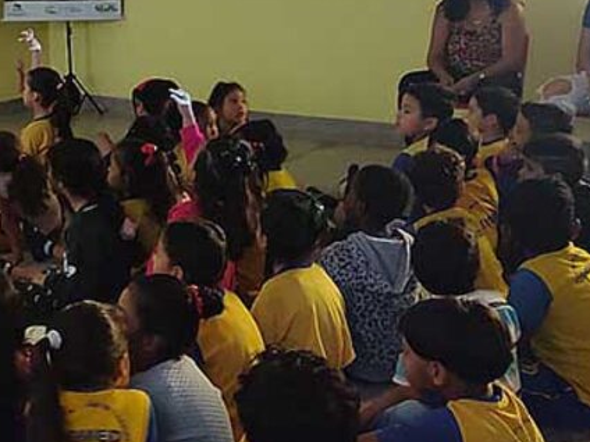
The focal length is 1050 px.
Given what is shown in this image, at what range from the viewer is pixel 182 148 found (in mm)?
3982

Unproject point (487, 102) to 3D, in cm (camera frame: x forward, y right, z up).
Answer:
(403, 71, 45)

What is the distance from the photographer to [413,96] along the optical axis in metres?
4.00

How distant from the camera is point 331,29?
6403 mm

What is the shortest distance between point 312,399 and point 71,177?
1705 mm

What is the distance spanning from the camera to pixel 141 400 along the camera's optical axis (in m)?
1.91

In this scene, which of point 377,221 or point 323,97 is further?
point 323,97

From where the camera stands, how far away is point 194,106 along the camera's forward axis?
4.32m

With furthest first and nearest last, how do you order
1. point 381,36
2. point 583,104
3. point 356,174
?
point 381,36 → point 583,104 → point 356,174

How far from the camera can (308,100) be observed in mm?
6589

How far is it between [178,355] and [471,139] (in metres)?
1.89

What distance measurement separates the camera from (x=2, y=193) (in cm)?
390

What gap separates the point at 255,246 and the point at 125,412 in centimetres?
129

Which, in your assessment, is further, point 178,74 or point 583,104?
point 178,74

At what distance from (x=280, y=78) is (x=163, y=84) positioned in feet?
7.84

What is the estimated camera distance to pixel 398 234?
2.83 meters

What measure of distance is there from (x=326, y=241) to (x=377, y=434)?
1.22 metres

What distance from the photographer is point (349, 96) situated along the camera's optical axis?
21.2 feet

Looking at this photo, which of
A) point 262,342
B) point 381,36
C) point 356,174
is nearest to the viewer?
point 262,342

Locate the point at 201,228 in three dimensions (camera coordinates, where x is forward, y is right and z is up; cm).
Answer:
(238, -21, -2)

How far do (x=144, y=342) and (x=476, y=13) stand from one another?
369cm

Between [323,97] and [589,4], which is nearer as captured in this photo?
[589,4]

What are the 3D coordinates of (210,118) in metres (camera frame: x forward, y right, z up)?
(4.23, -0.34, 0.41)
